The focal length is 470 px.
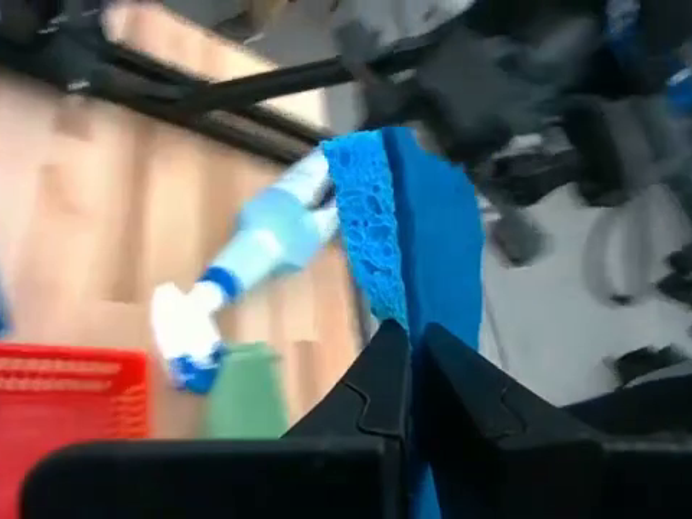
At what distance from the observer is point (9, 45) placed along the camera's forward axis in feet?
1.378

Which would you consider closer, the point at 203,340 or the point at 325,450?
the point at 325,450

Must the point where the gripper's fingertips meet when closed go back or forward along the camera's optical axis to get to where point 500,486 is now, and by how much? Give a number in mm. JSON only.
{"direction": "back", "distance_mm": 55}

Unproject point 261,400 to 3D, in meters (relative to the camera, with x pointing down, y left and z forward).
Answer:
(0.108, 0.064, 0.361)

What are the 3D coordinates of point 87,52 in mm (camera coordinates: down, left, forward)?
(-193, 240, 448)

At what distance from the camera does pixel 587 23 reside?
262mm

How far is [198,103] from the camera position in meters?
0.507

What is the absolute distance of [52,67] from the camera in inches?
17.19

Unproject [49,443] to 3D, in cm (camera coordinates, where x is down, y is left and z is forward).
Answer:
(12.1, 19.5, 31.6)

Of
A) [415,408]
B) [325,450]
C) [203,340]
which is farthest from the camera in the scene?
[203,340]

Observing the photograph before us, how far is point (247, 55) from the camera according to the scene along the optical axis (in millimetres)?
667

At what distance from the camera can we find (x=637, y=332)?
10.671ft

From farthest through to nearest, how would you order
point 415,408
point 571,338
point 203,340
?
point 571,338
point 203,340
point 415,408

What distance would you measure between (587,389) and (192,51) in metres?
2.625

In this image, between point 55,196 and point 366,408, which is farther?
point 55,196

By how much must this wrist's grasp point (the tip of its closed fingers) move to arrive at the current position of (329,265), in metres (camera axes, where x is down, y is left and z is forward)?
(-0.012, 0.035, 0.450)

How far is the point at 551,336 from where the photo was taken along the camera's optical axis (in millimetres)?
2553

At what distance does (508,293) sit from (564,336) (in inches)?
18.67

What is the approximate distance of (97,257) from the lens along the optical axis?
1.314 ft

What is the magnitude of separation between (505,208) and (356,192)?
0.188m

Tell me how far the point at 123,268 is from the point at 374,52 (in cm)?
27.7

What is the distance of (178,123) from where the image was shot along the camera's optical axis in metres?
0.524

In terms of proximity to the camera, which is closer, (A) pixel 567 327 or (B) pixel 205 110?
(B) pixel 205 110

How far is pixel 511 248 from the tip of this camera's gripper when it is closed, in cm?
17.8

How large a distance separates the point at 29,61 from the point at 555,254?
320.7cm

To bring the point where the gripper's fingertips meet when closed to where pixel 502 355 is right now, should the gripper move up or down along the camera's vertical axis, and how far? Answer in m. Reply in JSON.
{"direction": "down", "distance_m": 0.446}

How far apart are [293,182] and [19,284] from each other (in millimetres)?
242
